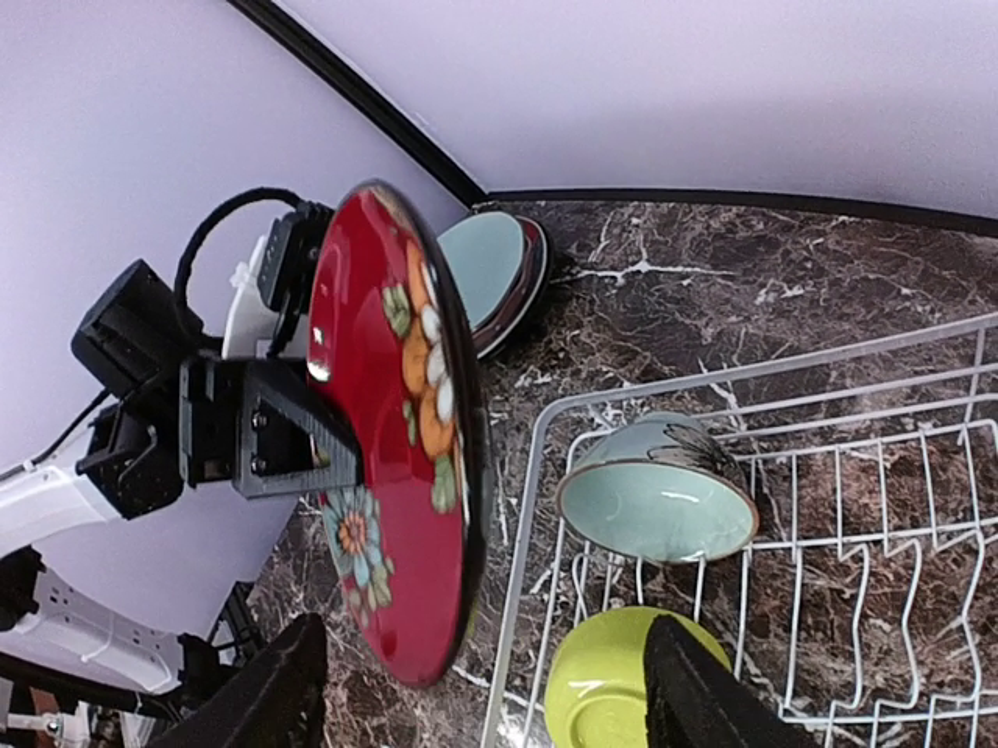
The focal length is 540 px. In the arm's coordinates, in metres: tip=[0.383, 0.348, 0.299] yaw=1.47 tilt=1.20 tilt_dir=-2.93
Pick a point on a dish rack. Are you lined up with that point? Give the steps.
Dish rack: at (847, 619)
Going straight down, the gripper lands at: (766, 667)
Offset right in the picture ≈ 0.058 m
Offset up in the picture ≈ 0.017 m
Picture right, in the arm's axes = (cos(yaw), sin(yaw)) = (cos(1.47), sin(1.47)) = (0.101, 0.995)
Picture up, in the arm's axes = (-sin(yaw), cos(yaw)) = (-0.995, 0.101)
Move = offset right × picture right + offset up × picture up = 0.058 × (0.101, 0.995) + 0.017 × (-0.995, 0.101) = (-0.011, 0.059) m
Target = tip + move = (0.383, 0.348) + (-0.011, 0.059) = (0.372, 0.407) m
Length of the move = √((-0.011)² + 0.059²) = 0.060 m
Lined up (within 0.02 m)? 0.060 ≥ 0.02, so no
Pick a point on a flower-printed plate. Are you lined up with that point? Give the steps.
Flower-printed plate: at (393, 362)
Going straight down, the gripper lands at: (766, 667)
Offset right in the picture ≈ -0.030 m
Offset up in the picture ≈ 0.081 m
Picture right, in the arm's axes = (cos(yaw), sin(yaw)) = (cos(1.47), sin(1.47)) = (0.101, 0.995)
Picture up, in the arm's axes = (-sin(yaw), cos(yaw)) = (-0.995, 0.101)
Move = offset right × picture right + offset up × picture up = -0.030 × (0.101, 0.995) + 0.081 × (-0.995, 0.101) = (-0.084, -0.022) m
Target = tip + move = (0.383, 0.348) + (-0.084, -0.022) = (0.299, 0.326) m
Length of the move = √((-0.084)² + (-0.022)²) = 0.087 m
Lined up (within 0.02 m)? 0.087 ≥ 0.02, so no
